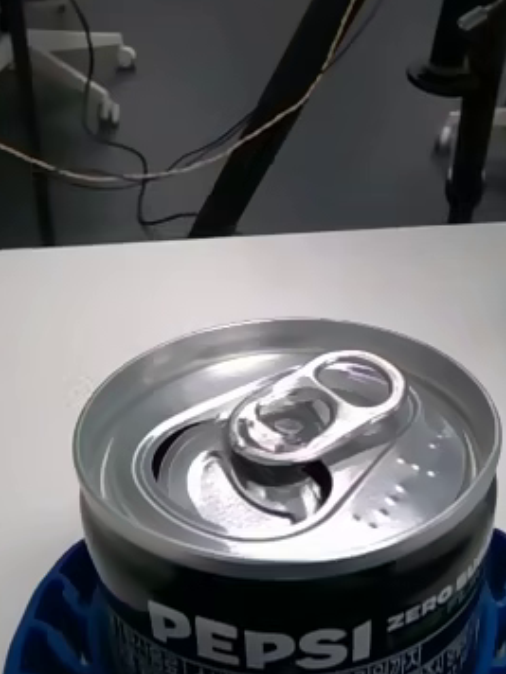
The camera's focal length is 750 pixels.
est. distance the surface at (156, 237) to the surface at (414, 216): 63.9 cm
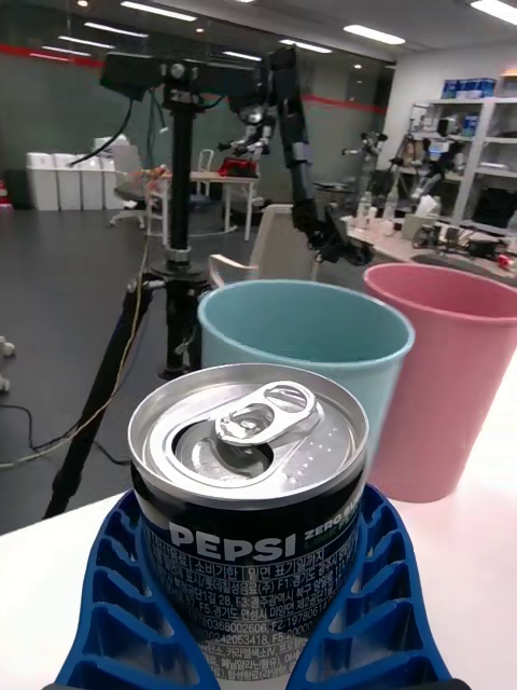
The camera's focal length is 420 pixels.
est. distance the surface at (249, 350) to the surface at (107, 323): 267.5 cm
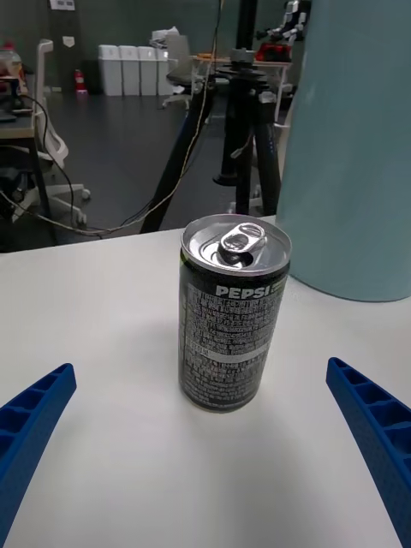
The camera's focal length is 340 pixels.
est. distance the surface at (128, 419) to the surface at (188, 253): 10.6 cm
